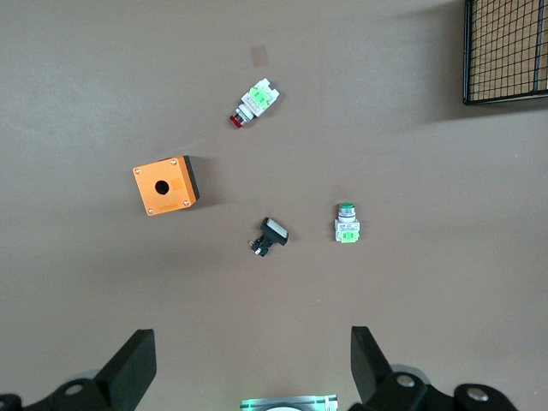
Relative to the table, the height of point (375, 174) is 0.0 inches.
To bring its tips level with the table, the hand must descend 16.4 inches.
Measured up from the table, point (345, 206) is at 0.7 inches.
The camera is 22.1 inches above the table.
